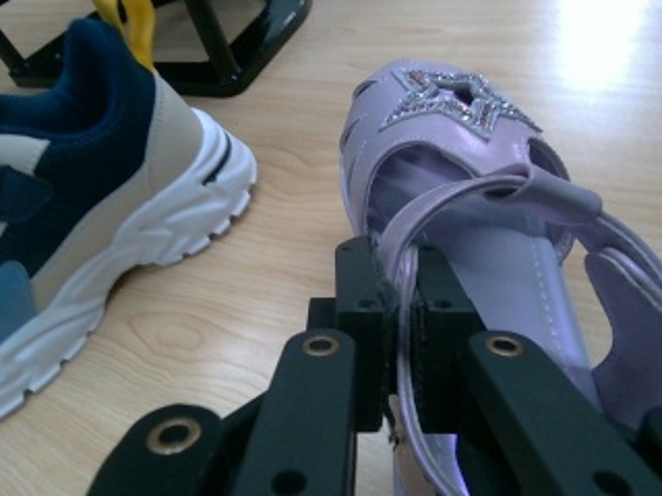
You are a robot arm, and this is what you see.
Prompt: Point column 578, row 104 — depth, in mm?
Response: 249 mm

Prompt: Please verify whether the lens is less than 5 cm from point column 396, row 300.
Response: no

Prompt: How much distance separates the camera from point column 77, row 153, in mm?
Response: 182 mm

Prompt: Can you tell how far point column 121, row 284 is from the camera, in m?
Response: 0.24 m

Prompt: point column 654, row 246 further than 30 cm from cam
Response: no

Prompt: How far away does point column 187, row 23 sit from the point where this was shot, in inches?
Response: 18 in

